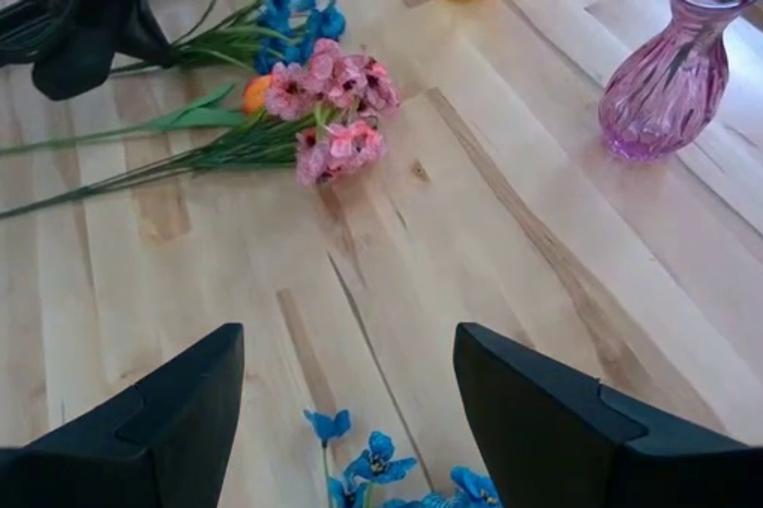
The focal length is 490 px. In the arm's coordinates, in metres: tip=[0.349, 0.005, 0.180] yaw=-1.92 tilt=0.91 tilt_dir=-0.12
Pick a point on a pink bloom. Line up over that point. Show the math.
Pink bloom: pixel (290, 99)
Spot straight below the gripper: (428, 462)
Offset right in the picture ≈ -0.061 m
Offset up in the picture ≈ 0.214 m
Picture right, in the arm's axes = (cos(yaw), sin(yaw)) = (cos(-1.92), sin(-1.92)) = (-0.342, -0.940)
Picture up, in the arm's axes = (-sin(yaw), cos(yaw)) = (0.940, -0.342)
Move = offset right · picture right + offset up · picture up = -0.061 · (-0.342, -0.940) + 0.214 · (0.940, -0.342) = (0.222, -0.016) m
New position = tip + move = (0.349, 0.005) + (0.222, -0.016) = (0.571, -0.011) m
Distance to move = √(0.222² + (-0.016)²) = 0.223 m
Already lined up (within 0.02 m)? 0.223 ≥ 0.02, so no
